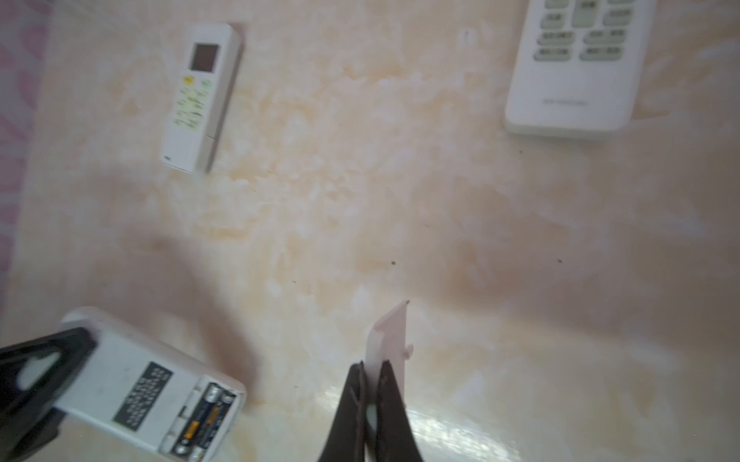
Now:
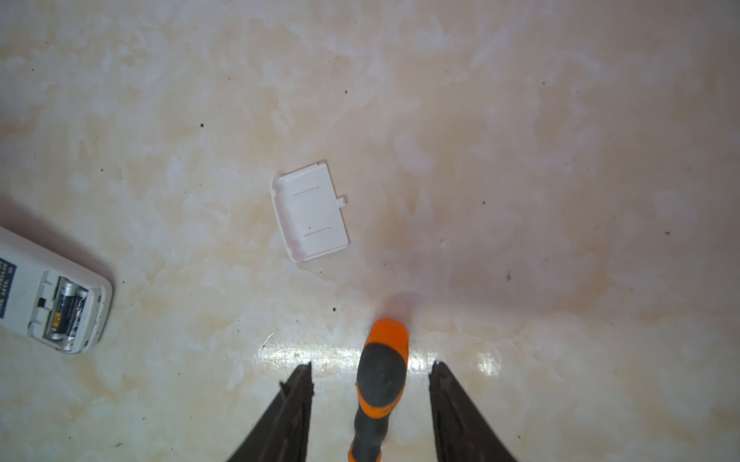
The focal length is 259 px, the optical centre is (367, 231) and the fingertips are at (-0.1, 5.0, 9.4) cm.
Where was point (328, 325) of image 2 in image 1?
out of view
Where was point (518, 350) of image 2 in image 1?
out of view
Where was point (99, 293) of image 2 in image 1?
[244, 401]
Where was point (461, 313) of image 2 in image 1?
out of view
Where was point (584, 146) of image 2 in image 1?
out of view
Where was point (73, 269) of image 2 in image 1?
[222, 377]
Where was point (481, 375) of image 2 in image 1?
out of view
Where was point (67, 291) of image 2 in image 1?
[212, 397]
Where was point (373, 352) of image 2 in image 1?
out of view
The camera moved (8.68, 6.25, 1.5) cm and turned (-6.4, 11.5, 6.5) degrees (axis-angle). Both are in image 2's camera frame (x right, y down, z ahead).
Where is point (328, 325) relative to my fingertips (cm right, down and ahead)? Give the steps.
In image 1: out of view, so can't triangulate
Estimated depth: about 15.7 cm
Right of the camera: about -2.3 cm
Down from the camera: about 5.3 cm
Offset = (right, down, depth) - fingertips = (-2.3, 5.3, 15.7) - (-0.1, 5.0, 9.4) = (-2.2, 0.3, 6.3) cm
Would closing now pinch that exact spot? no
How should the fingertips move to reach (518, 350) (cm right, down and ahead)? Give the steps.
In image 1: out of view, so can't triangulate
Estimated depth: about 14.1 cm
Right of the camera: about 8.2 cm
Down from the camera: about 6.1 cm
Offset = (right, down, depth) - fingertips = (8.2, 6.1, 14.1) - (-0.1, 5.0, 9.4) = (8.3, 1.1, 4.7) cm
Would closing now pinch that exact spot? no
